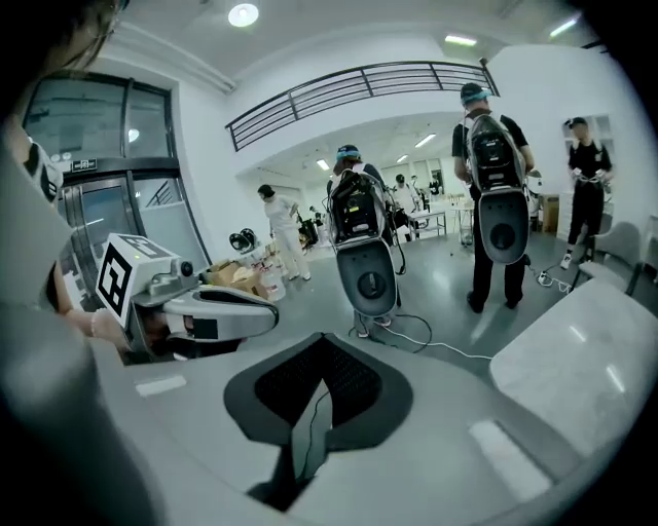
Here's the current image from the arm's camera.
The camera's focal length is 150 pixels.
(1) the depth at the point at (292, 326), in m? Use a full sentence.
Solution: From the viewpoint of this photo, the point at (292, 326) is 1.57 m away.
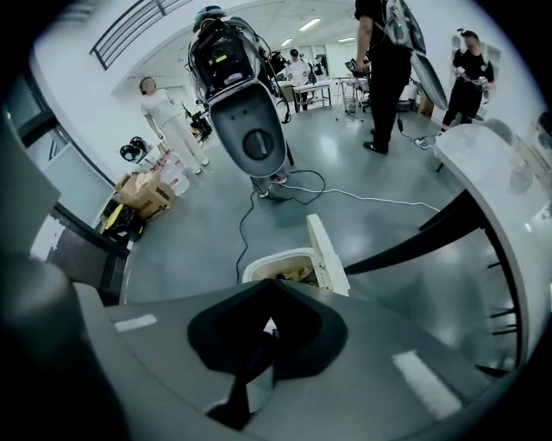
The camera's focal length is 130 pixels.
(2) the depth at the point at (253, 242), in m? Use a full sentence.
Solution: From the viewpoint of this photo, the point at (253, 242) is 0.93 m away.
